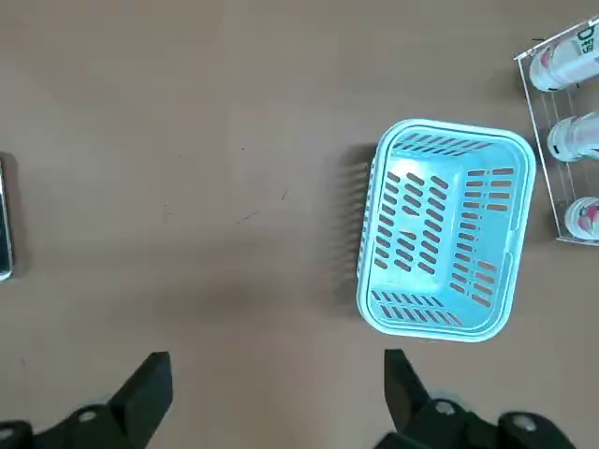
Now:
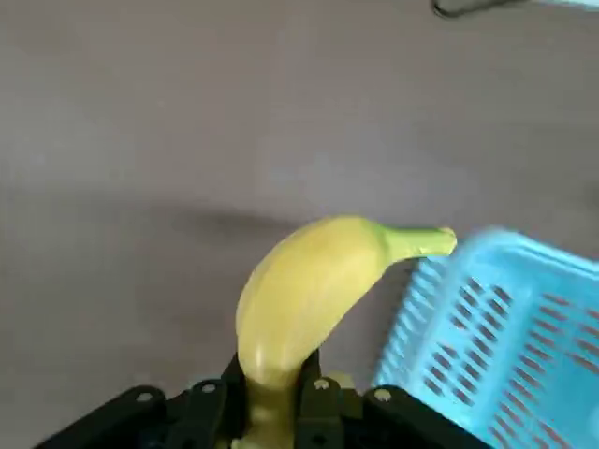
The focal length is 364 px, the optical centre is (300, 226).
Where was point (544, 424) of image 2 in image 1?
[479, 261]
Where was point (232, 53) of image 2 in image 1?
[191, 40]
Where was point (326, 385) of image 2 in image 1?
on the gripper
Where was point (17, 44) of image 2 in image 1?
[22, 68]
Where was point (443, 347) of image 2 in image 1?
[403, 232]
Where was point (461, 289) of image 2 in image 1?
[407, 184]
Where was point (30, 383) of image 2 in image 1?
[93, 331]
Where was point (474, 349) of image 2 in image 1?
[428, 230]
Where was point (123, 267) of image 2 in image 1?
[144, 225]
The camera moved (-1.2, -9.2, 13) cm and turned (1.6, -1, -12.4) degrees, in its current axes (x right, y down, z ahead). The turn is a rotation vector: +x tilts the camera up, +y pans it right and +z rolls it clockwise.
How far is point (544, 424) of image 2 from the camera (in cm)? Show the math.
In image 1: (479, 261)
Lens distortion: small
Corrected for the turn = (479, 261) rotated by (-1.6, 1, 12.4) degrees = (475, 310)
Parallax in y = 310 − 424 = -114 px
Pixels from centre = 310 − 226 = 84 px
Depth = (focal length × move down − pixels from centre × move ahead) ÷ parallax = (364 × (-9.2) − 84 × 13) ÷ (-114) = (-3348.8 − 1092) ÷ (-114) = -4440.8 ÷ (-114) = 39.0 cm
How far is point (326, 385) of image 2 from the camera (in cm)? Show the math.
In image 1: it moves with the camera, so can't triangulate
Depth ≈ 10.8 cm
